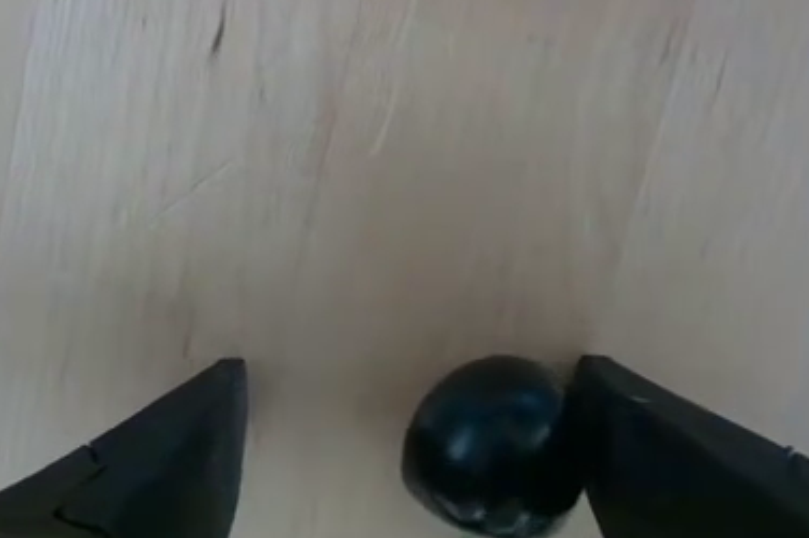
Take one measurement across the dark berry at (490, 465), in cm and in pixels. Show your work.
Actual span ≈ 2.4 cm
Edge pixels: (460, 527), (541, 365)
Apparent span = √((541 − 460)² + (527 − 365)²) = 181 px
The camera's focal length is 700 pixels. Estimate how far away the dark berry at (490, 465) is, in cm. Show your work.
Depth = focal length × actual span / apparent span = 700 × 2.4 / 181 = 9.3 cm
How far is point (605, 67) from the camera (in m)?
0.10
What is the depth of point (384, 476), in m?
0.11
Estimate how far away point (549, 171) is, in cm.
9.9
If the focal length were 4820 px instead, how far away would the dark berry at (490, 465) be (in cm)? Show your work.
Depth = focal length × actual span / apparent span = 4820 × 2.4 / 181 = 63.9 cm
